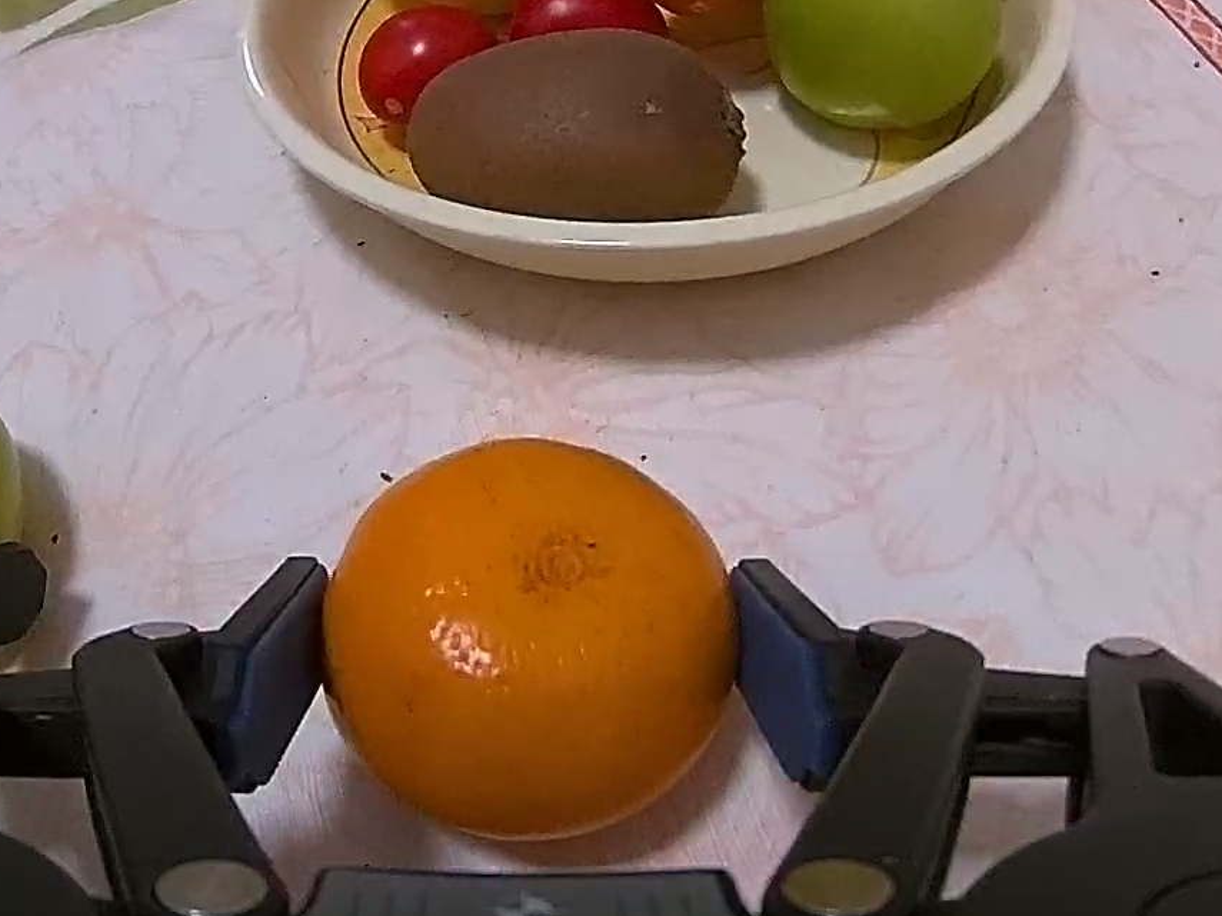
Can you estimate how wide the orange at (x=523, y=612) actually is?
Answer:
Approx. 5.0 cm.
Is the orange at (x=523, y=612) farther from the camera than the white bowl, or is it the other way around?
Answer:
The white bowl.
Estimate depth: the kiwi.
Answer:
Approx. 19.3 cm.
